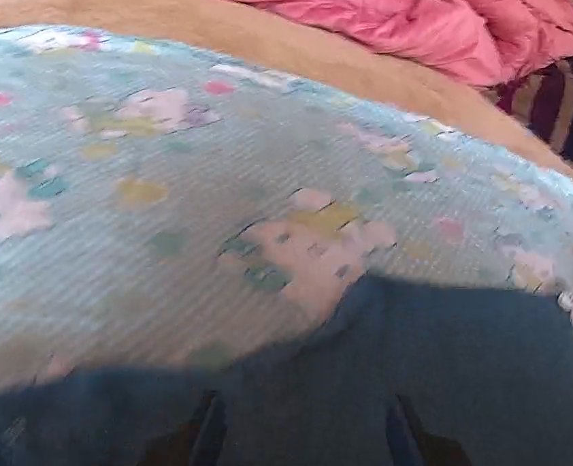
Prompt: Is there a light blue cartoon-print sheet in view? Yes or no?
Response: Yes

